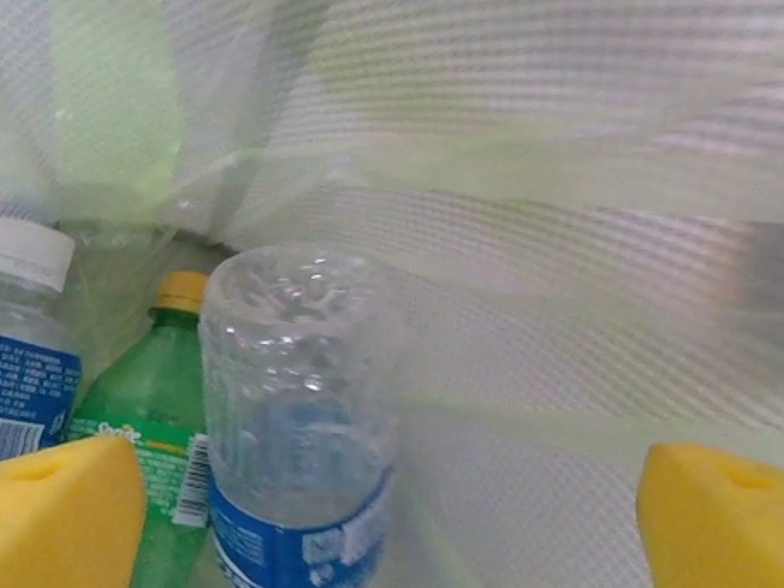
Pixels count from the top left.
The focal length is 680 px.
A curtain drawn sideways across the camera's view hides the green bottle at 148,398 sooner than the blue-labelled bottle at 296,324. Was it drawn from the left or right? Left.
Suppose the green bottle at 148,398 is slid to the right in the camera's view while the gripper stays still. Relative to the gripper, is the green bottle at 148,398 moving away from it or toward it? Toward it.
